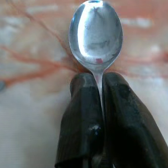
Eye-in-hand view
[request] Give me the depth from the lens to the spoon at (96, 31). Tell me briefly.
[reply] Depth: 0.127 m.
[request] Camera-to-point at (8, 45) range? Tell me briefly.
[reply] 0.147 m.
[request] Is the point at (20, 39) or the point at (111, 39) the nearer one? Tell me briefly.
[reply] Should be the point at (111, 39).
